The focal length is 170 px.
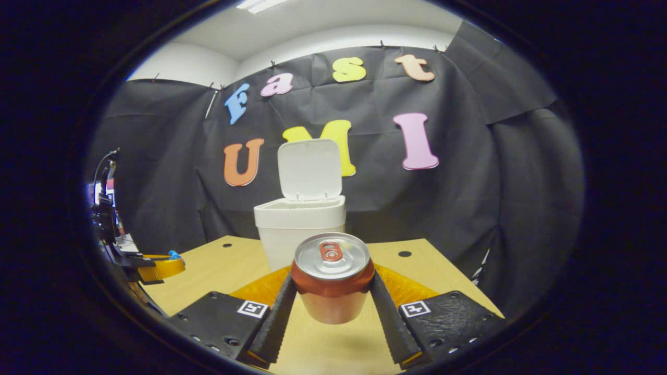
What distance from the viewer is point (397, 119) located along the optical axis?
0.66 meters

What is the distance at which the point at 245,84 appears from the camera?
0.86 m

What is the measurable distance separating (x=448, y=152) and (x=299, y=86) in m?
0.91

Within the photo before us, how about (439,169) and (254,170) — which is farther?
(254,170)

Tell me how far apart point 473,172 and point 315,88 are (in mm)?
961

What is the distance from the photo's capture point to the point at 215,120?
891 millimetres

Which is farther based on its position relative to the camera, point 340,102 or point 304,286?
point 340,102

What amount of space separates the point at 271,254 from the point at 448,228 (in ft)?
2.45

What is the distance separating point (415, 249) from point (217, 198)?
3.795 ft

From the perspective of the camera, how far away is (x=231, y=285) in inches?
15.34

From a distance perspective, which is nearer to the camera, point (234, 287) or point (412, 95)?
point (234, 287)

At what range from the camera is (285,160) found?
49.5 centimetres

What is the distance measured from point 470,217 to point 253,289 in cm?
86.6

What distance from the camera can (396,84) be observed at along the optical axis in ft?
2.11

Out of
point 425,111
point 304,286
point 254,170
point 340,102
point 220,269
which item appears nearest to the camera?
point 304,286

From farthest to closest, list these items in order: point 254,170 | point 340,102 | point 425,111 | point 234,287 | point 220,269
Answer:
point 254,170 > point 340,102 > point 425,111 > point 220,269 > point 234,287

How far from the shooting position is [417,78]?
591mm

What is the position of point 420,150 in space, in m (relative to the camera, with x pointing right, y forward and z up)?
(0.363, 0.624, 0.202)

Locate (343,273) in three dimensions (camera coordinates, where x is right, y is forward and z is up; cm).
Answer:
(0.5, 10.1, -6.2)

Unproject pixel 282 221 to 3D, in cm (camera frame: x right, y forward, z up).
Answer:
(-10.8, 32.3, -6.7)

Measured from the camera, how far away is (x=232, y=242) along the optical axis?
77.1cm

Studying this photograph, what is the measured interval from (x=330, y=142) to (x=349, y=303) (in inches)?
18.03

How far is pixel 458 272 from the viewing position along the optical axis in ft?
1.19
